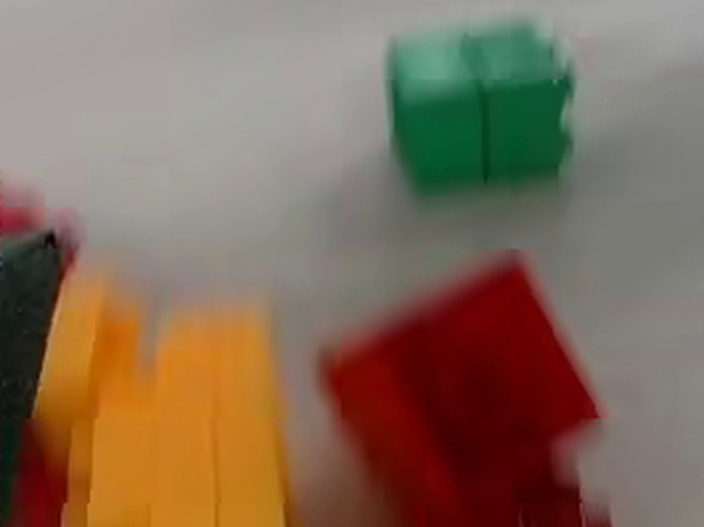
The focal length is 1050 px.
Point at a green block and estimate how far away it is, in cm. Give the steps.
Position in the image: (480, 99)
Endpoints: (393, 115), (570, 95)
Span in the image = sqrt((570 - 393)^2 + (115 - 95)^2) = 178 px
True span ≈ 4.5 cm
Distance from the camera = focal length * true span / span in the image = 1050 * 4.5 / 178 = 26.5 cm
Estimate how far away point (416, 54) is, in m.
0.282
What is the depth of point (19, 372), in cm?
9.0
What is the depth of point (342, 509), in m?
0.192
